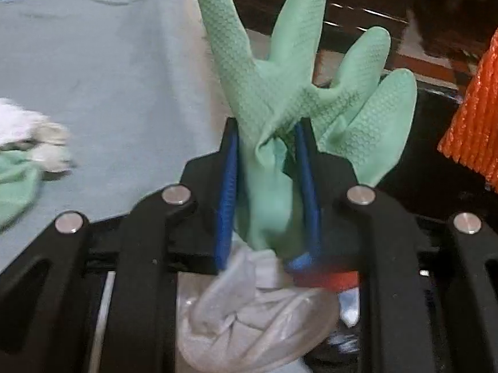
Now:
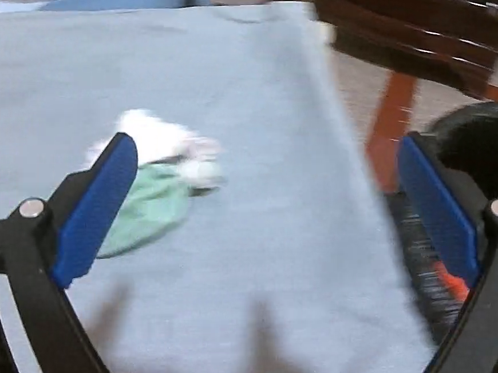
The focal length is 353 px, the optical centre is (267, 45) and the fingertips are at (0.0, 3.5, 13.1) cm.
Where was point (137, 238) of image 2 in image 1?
out of view
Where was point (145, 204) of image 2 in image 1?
[2, 187]
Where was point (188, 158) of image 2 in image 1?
[40, 142]
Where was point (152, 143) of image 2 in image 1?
[4, 130]
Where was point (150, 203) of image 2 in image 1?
[7, 186]
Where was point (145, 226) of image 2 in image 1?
[3, 208]
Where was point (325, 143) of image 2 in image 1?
[174, 124]
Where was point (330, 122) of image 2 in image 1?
[179, 103]
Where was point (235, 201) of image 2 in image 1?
[88, 183]
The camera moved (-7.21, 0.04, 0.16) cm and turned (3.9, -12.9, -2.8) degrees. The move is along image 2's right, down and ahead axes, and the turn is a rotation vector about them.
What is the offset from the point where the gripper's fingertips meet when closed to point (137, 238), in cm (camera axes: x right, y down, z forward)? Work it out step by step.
In image 1: out of view, so can't triangulate
Depth ≈ 21.0 cm
Right of the camera ≈ -9.2 cm
Down from the camera ≈ 13.7 cm
Offset = (right, down, depth) - fingertips = (-9.2, 13.7, 21.0) - (0.0, 3.5, 13.1) = (-9.2, 10.2, 7.9) cm
Between the fingers? no
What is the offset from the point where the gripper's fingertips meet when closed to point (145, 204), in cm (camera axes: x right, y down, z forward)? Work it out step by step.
In image 1: (2, 187)
Lens distortion: too large to triangulate
Depth ≈ 22.6 cm
Right of the camera ≈ -8.8 cm
Down from the camera ≈ 11.6 cm
Offset = (right, down, depth) - fingertips = (-8.8, 11.6, 22.6) - (0.0, 3.5, 13.1) = (-8.8, 8.1, 9.5) cm
Between the fingers? no
